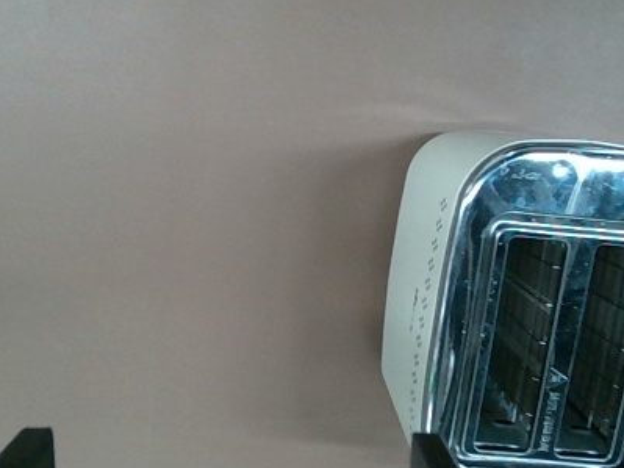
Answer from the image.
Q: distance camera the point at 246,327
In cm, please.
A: I'd say 55.4 centimeters.
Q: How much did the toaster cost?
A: I can't tell the toaster's price from the photo.
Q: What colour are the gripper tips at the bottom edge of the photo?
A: Black
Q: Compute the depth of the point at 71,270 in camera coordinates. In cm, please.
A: That's 53.4 centimeters.
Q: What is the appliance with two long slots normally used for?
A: It is normally used for toasting slices of bread.
